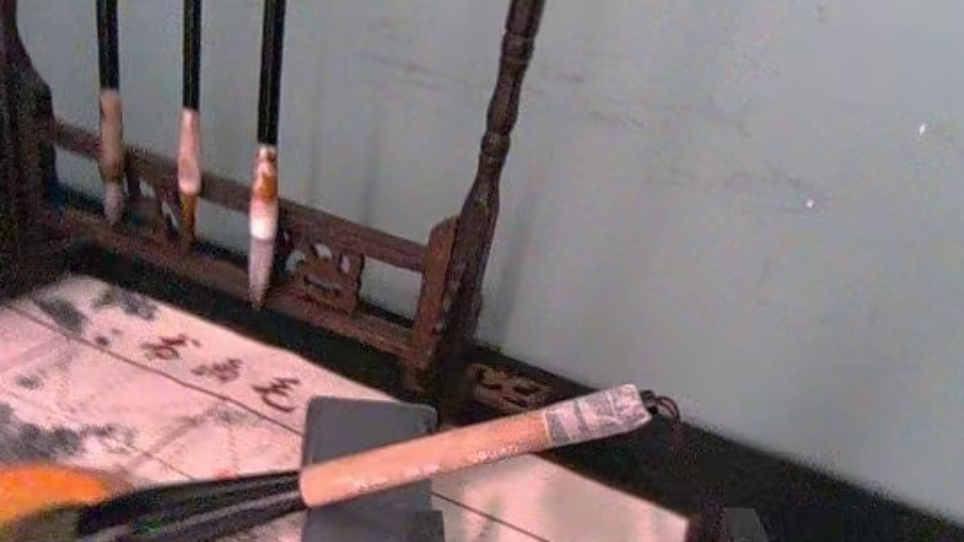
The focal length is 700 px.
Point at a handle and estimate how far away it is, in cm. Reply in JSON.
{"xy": [614, 411], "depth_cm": 22.0}
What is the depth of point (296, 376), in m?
0.385
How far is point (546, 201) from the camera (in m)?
0.423
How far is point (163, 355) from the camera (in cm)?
37.9
